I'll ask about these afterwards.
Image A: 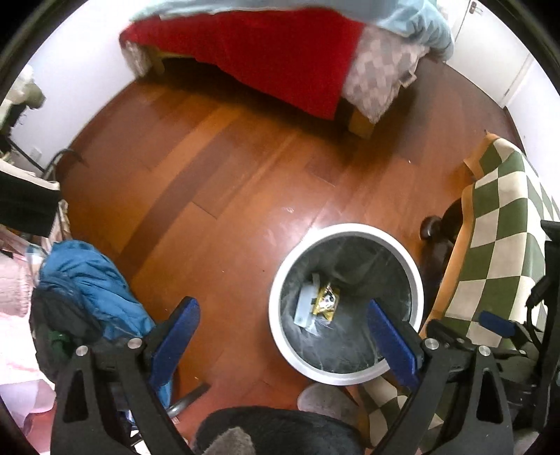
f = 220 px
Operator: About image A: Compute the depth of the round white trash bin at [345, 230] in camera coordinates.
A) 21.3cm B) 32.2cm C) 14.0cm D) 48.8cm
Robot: B
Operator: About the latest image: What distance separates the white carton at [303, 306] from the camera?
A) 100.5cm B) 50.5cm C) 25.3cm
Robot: B
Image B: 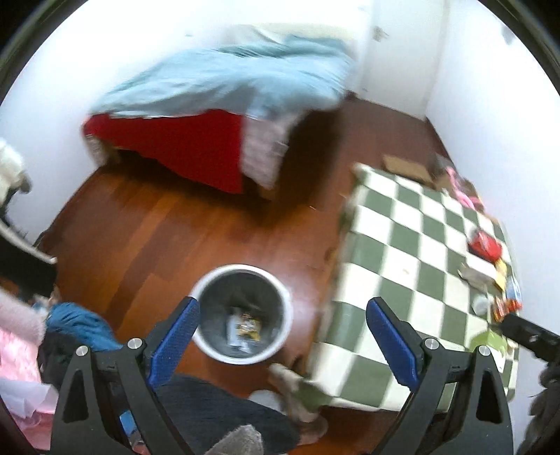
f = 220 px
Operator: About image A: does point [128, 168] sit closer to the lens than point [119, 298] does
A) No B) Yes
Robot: A
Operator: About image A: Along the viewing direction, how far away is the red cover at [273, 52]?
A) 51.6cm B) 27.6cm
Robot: A
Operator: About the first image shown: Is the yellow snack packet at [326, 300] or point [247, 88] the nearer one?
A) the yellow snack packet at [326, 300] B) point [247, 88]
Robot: A
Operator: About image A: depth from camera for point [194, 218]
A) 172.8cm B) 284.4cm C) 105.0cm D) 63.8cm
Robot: D
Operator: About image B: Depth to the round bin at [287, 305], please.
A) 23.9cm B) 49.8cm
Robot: B
